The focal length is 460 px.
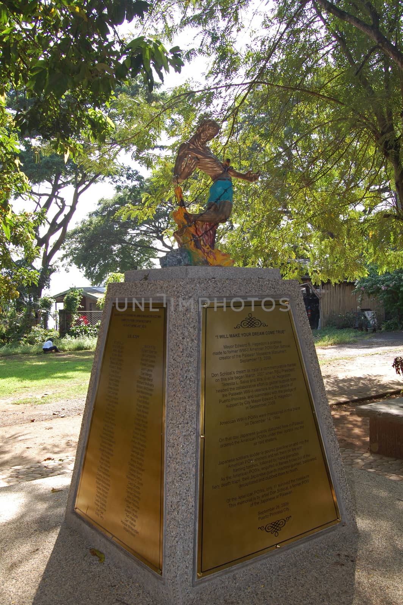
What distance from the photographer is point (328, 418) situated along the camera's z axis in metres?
3.07

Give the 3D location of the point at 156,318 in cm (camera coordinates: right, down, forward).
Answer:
(-27, 10, 278)

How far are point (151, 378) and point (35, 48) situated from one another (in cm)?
356

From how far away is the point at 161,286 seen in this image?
9.03 ft

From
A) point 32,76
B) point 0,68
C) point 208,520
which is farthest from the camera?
point 0,68

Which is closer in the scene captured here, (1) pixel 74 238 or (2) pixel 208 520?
(2) pixel 208 520

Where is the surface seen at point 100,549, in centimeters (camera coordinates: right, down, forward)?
(-63, 154, 287)

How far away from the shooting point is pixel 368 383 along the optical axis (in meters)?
9.26

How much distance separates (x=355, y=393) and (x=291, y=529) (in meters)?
6.14

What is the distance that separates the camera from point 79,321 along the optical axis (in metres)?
20.6

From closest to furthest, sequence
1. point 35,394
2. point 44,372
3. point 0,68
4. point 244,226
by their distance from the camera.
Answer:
point 0,68
point 244,226
point 35,394
point 44,372

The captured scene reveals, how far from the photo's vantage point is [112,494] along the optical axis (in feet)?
9.46

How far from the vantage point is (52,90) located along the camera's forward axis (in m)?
3.57

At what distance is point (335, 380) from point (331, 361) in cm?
281

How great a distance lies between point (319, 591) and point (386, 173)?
6043 millimetres

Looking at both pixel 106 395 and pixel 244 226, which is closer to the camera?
pixel 106 395

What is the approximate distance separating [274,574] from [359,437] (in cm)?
362

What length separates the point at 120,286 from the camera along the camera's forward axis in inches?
127

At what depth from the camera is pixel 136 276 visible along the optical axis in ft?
10.5

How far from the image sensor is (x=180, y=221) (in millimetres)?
3396

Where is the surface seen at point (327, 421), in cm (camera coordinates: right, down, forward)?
(84, 79, 306)

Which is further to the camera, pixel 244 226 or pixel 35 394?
pixel 35 394

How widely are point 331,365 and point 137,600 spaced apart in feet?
33.1
